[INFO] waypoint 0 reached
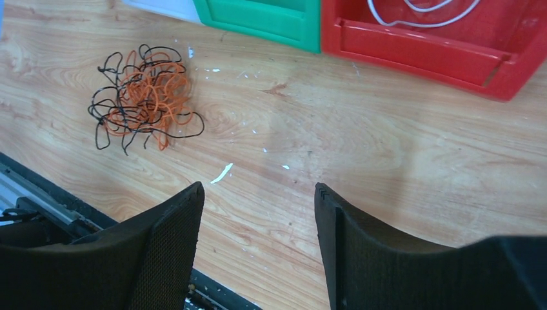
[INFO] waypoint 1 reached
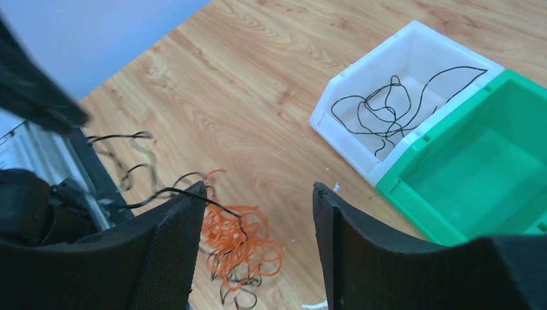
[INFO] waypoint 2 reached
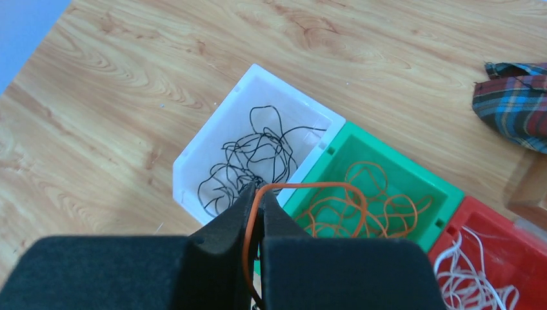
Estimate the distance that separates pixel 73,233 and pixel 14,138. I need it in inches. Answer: 8.0
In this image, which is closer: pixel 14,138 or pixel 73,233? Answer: pixel 73,233
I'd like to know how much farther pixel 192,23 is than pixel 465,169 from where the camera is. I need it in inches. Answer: 4.8
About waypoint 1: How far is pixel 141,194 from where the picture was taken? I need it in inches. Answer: 16.2
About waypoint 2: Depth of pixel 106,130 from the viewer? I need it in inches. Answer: 16.4
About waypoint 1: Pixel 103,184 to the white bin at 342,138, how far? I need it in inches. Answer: 14.9
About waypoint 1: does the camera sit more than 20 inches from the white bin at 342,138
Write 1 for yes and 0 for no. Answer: 0
